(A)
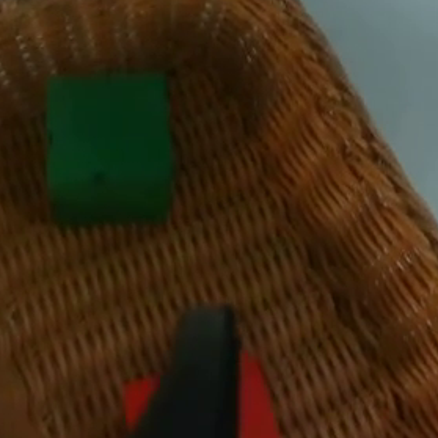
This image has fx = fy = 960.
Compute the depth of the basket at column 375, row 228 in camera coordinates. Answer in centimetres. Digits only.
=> 38.5
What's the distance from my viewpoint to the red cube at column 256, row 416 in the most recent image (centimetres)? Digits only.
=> 33.2
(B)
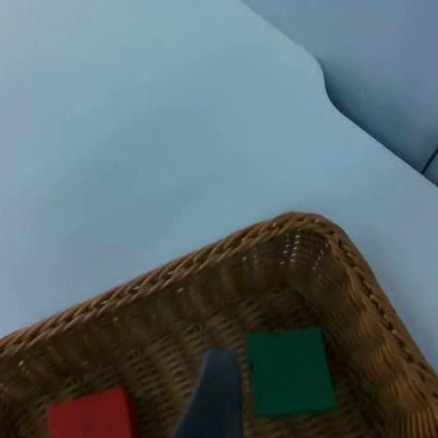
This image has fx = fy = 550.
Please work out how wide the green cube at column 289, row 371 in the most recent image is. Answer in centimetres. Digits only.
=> 4.8
